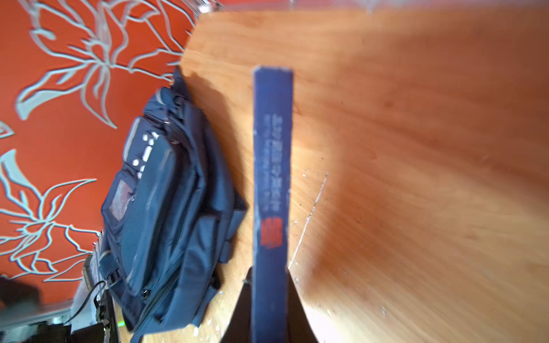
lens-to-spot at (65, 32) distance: 43.1 cm
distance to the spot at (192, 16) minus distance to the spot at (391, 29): 36.0 cm
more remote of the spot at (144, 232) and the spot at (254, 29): the spot at (254, 29)
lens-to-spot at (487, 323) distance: 13.1 cm
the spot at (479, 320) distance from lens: 13.4 cm
